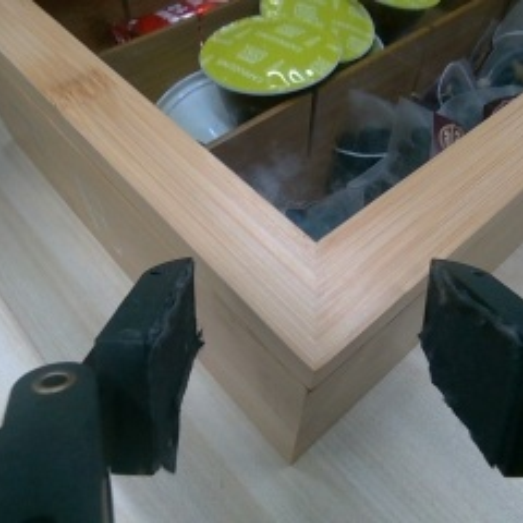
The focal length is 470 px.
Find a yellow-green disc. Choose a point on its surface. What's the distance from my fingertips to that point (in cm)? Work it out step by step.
Where the fingertips would meet: pixel (306, 297), depth: about 11.2 cm
Yellow-green disc: pixel (264, 55), depth: about 17.4 cm
Ahead = object depth - fingertip depth = 17.4 - 11.2 = 6.2 cm
Right of the fingertips: about -1.0 cm
Down from the fingertips: about -8.5 cm
Distance = sqrt(ahead^2 + right^2 + down^2) = sqrt(6.2^2 + (-1.0)^2 + (-8.5)^2) = 10.6 cm
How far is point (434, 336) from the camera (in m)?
0.091
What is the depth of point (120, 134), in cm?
13.7
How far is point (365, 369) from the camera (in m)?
0.144
